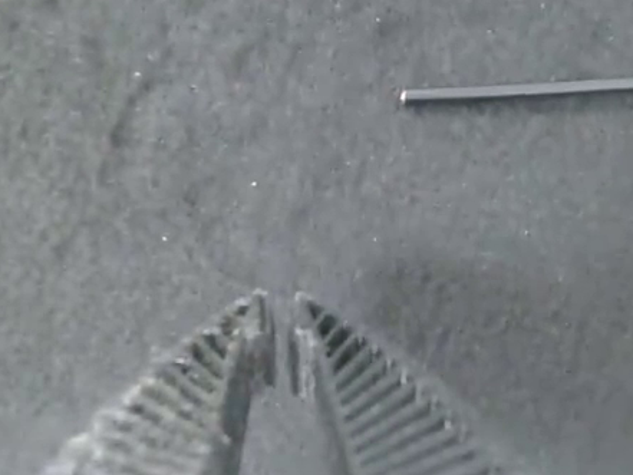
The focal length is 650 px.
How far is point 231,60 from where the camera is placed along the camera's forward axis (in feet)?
0.513

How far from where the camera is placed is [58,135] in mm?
158

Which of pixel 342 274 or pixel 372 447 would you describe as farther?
pixel 342 274

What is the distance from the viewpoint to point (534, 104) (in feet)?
0.499

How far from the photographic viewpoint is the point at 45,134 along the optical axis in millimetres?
158

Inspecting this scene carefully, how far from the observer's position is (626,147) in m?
0.151

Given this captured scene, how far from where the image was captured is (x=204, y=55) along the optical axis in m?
0.157

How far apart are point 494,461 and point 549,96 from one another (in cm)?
9.6

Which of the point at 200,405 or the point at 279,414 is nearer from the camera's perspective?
the point at 200,405

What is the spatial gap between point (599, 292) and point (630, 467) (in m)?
0.040

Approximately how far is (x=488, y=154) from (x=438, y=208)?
0.017 meters

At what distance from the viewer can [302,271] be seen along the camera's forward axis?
0.154 metres

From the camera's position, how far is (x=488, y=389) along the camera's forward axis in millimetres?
150

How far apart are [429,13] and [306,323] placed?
0.271 ft

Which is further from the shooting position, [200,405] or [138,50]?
[138,50]

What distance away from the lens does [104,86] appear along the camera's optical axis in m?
0.158

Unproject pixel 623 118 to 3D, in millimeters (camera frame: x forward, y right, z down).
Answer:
(151, 72, -28)

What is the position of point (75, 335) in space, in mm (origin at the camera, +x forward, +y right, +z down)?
(156, -57, 23)

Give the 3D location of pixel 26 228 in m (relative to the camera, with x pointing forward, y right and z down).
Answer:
(0.158, -0.069, -0.002)

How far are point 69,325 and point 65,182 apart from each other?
0.111 ft
